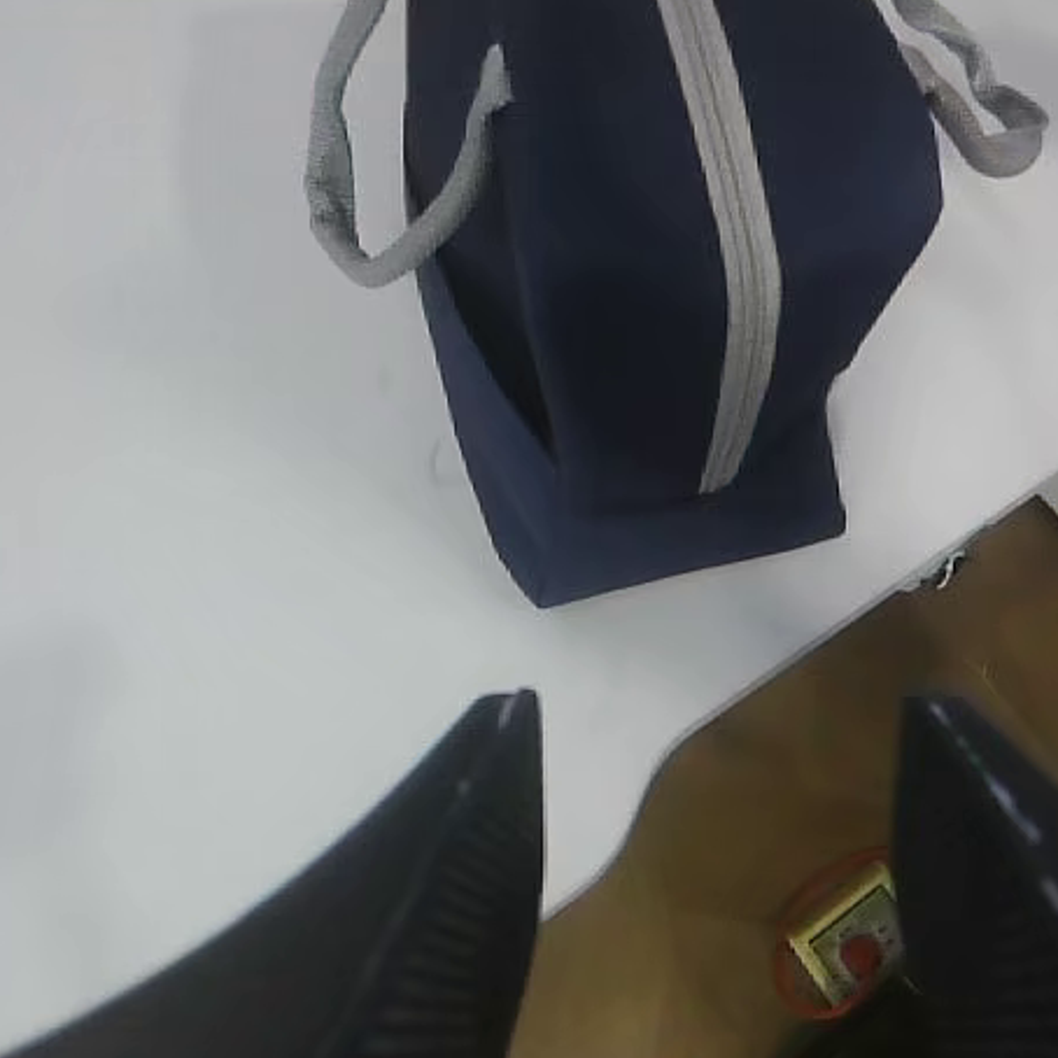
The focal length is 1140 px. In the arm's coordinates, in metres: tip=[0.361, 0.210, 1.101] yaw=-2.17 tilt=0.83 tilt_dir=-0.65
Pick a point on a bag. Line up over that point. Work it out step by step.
Bag: at (672, 161)
Spot straight below the gripper: (647, 1014)
Error right in the picture: about -0.006 m, after correcting for the viewing angle (in raw pixels, the point is right of the landing spot)
Error up in the picture: about 0.173 m
Picture right, in the arm's axes = (cos(yaw), sin(yaw)) = (cos(-2.17), sin(-2.17)) = (-0.564, -0.826)
Picture up, in the arm's axes = (-sin(yaw), cos(yaw)) = (0.826, -0.564)
Move = error right * picture right + error up * picture up = -0.006 * (-0.564, -0.826) + 0.173 * (0.826, -0.564) = (0.146, -0.093) m
New position = tip + move = (0.361, 0.210) + (0.146, -0.093) = (0.507, 0.117) m
Distance to move = sqrt(0.146^2 + (-0.093)^2) = 0.173 m
Already lined up (within 0.02 m)? 0.173 >= 0.02, so no
